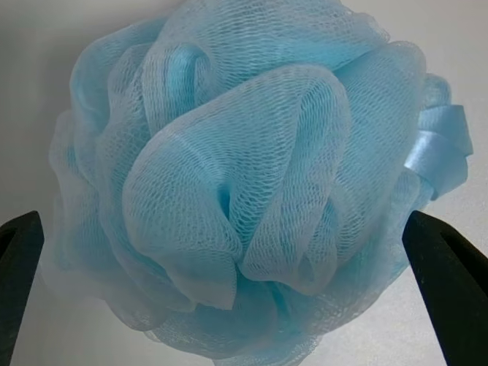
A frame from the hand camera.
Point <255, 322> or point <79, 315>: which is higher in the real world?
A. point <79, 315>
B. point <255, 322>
B.
